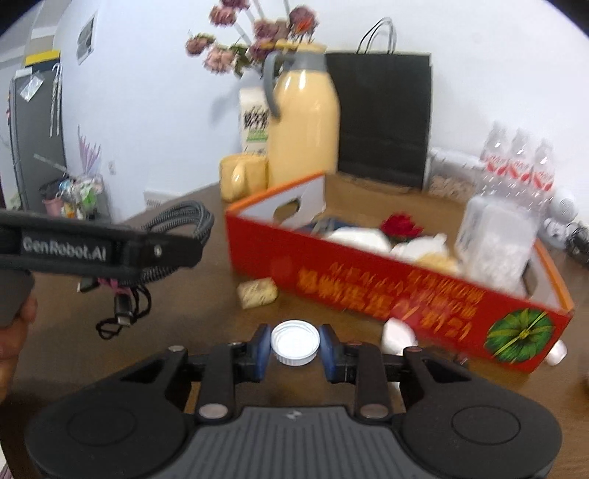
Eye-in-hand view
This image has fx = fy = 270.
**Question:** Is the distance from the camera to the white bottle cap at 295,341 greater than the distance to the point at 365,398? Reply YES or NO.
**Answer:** YES

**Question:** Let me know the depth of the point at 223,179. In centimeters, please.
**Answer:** about 50.2 cm

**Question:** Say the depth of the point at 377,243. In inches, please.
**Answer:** about 11.3 in

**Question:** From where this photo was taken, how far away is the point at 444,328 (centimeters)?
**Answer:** about 18.9 cm

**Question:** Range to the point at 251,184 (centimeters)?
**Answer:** about 50.0 cm

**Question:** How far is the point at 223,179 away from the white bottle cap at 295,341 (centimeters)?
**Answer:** about 45.0 cm

